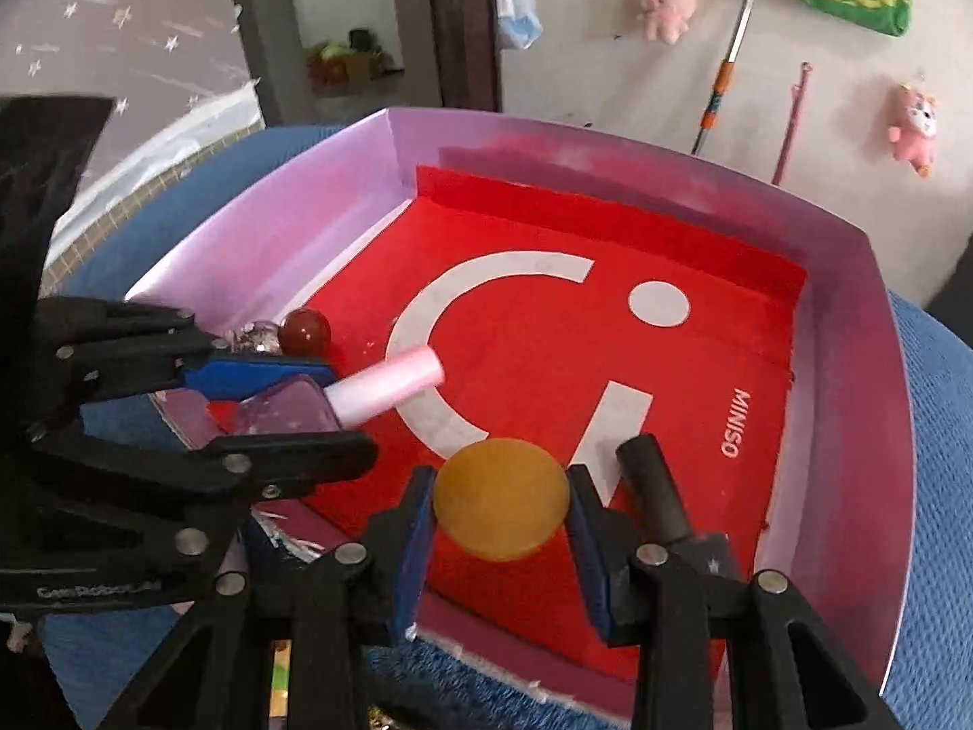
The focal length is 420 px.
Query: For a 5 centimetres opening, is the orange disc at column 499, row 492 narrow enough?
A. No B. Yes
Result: B
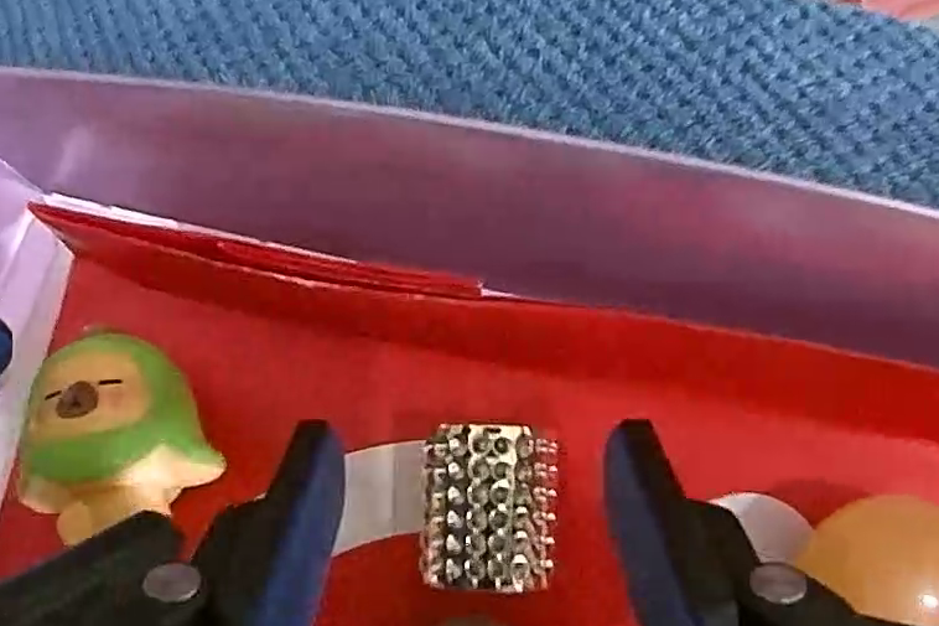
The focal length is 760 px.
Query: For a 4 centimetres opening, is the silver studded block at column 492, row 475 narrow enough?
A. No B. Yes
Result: B
